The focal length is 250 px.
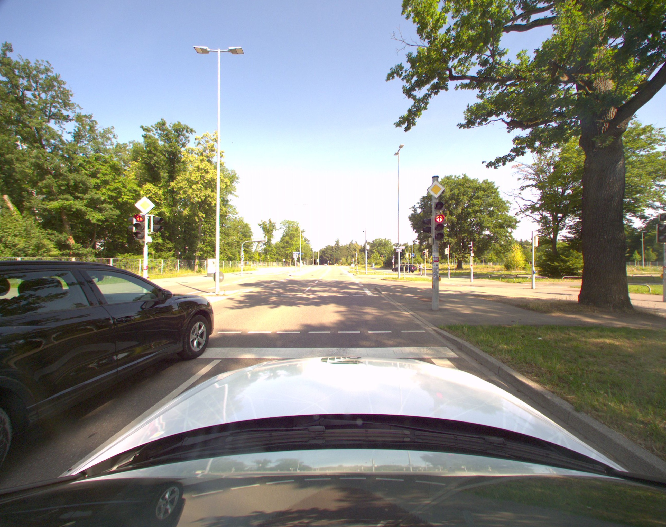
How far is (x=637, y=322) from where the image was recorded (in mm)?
5945

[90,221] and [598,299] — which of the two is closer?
[598,299]

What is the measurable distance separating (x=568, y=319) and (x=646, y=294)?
35.6 feet

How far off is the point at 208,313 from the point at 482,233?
167 ft

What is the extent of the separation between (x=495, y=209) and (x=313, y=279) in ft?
126

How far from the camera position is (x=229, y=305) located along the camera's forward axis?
9.52m

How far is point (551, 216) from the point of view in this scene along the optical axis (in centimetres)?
2237

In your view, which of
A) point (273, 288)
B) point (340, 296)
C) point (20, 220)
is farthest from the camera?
point (20, 220)

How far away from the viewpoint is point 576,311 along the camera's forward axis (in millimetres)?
6963

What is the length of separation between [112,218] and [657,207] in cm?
5272

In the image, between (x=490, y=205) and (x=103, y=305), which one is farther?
(x=490, y=205)

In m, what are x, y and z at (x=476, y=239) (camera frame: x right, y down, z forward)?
(27.05, -4.24, 48.47)

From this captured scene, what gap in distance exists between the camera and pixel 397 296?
11133mm

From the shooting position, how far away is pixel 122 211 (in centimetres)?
2738

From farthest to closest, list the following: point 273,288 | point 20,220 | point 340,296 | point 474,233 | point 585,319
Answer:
point 474,233
point 20,220
point 273,288
point 340,296
point 585,319

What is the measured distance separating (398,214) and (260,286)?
14114 millimetres

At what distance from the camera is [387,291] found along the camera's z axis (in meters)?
12.8

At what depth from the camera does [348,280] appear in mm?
21732

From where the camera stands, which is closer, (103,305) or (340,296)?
(103,305)

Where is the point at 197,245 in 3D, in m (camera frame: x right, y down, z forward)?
(-23.78, -2.80, 42.15)

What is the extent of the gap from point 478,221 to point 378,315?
53085 mm

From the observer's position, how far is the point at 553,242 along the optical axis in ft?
79.1

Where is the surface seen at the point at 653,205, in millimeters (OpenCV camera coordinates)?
(26876, -4729, 21217)
